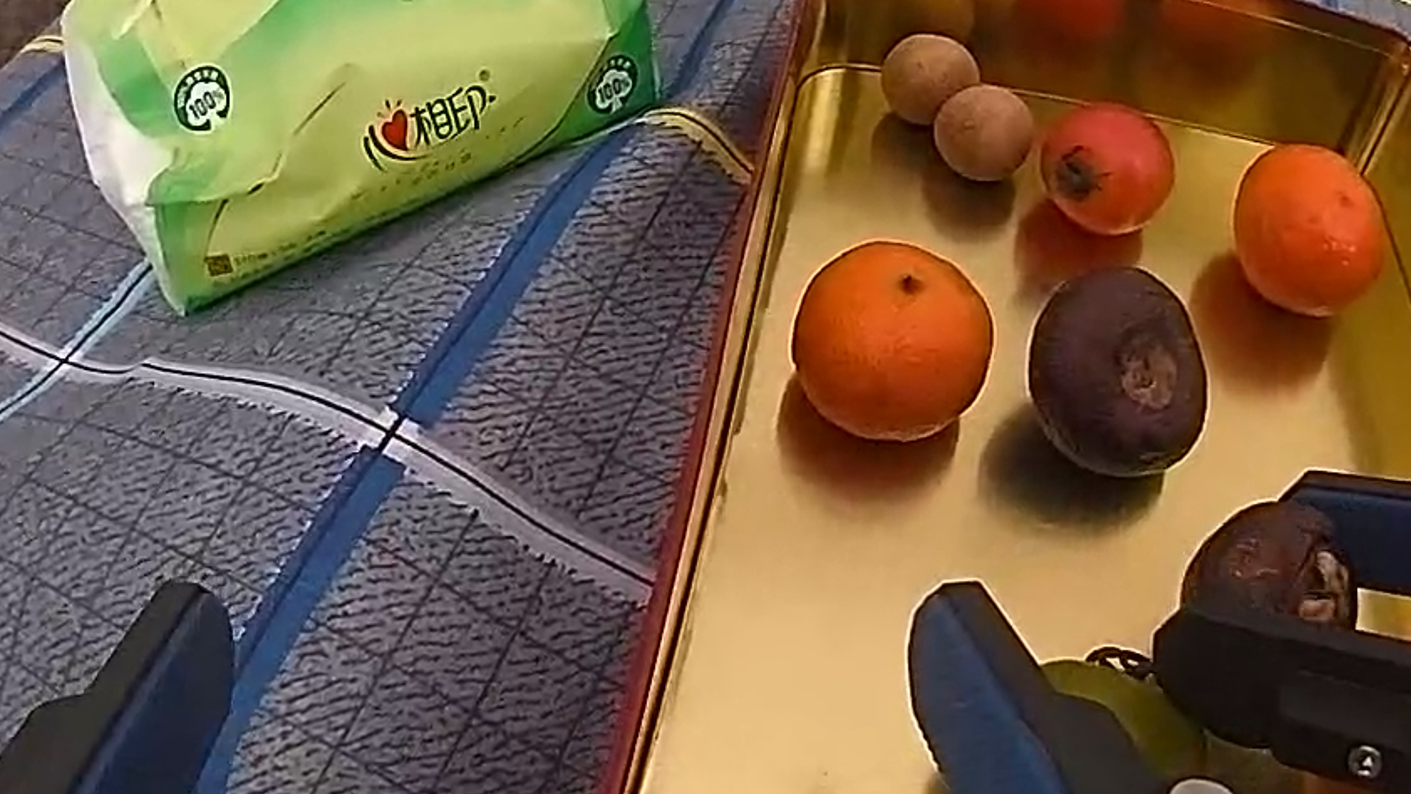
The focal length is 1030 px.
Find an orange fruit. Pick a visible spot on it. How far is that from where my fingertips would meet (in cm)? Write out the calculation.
Where the fingertips would meet: at (571, 590), depth ~ 13.1 cm
Orange fruit: at (892, 327), depth ~ 17.9 cm
Ahead = object depth - fingertip depth = 17.9 - 13.1 = 4.8 cm
Right of the fingertips ~ 5.7 cm
Down from the fingertips ~ -3.4 cm
Straight-line distance = sqrt(ahead**2 + right**2 + down**2) = sqrt(4.8**2 + 5.7**2 + (-3.4)**2) = 8.2 cm
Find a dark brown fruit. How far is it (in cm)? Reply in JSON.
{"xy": [1115, 366], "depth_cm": 17.2}
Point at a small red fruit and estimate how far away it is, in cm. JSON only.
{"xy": [1105, 170], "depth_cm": 20.9}
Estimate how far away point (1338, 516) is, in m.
0.130
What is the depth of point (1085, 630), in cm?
16.6
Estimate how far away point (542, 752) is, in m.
0.157
